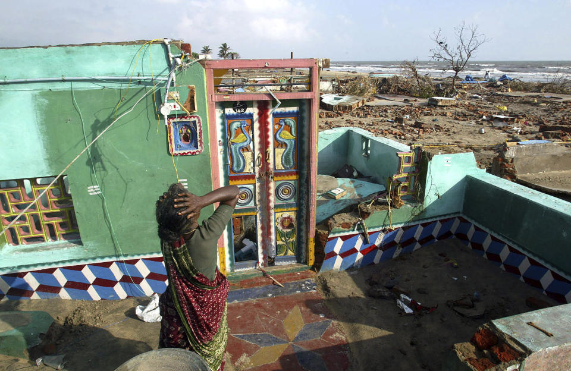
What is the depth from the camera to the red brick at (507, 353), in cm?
233.2
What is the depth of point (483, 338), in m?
2.494
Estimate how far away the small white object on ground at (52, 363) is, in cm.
352.0
